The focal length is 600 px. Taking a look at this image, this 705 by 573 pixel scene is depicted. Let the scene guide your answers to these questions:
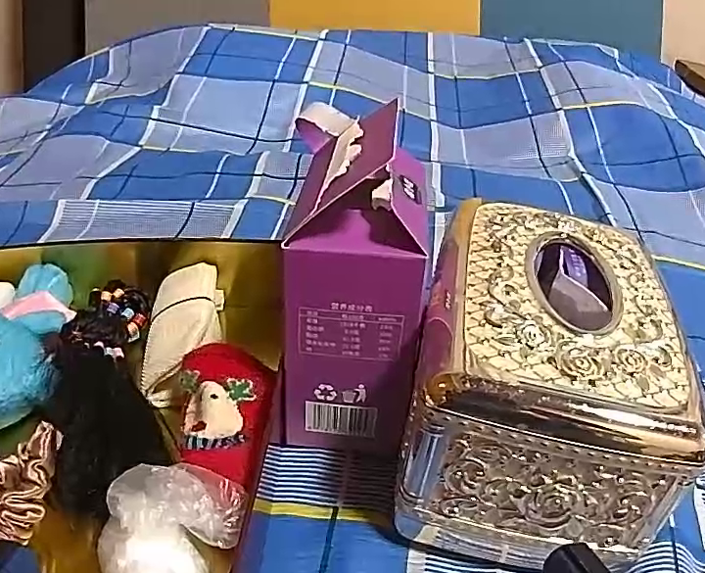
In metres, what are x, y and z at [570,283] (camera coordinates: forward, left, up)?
(0.263, -0.099, 0.003)

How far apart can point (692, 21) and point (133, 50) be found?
50.58 inches

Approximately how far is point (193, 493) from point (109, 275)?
22.4 cm

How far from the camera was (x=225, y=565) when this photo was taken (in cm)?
20.7

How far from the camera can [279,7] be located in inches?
39.74

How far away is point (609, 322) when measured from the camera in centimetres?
23.3

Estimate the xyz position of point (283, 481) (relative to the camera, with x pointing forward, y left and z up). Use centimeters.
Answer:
(28.0, 3.3, -9.4)

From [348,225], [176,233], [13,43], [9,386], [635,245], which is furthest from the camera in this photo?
[13,43]

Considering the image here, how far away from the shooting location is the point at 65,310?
1.148ft

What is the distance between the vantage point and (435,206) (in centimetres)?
52.8

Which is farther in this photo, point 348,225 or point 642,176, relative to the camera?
point 642,176

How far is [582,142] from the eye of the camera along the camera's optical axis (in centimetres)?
69.6

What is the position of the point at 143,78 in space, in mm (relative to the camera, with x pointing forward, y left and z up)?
(820, 299, 316)

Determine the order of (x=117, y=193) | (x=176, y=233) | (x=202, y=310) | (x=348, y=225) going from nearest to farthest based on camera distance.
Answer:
1. (x=348, y=225)
2. (x=202, y=310)
3. (x=176, y=233)
4. (x=117, y=193)

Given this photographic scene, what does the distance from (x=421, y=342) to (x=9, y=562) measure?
0.615ft

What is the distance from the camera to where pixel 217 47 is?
0.801 metres

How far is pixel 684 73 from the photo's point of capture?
121.7 cm

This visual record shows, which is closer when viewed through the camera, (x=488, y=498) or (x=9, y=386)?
(x=488, y=498)

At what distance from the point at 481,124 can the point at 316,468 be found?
60.2 cm

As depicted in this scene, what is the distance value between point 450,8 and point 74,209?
0.780m

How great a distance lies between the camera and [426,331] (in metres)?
0.245

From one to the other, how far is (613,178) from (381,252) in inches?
20.10

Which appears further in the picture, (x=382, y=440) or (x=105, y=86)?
(x=105, y=86)
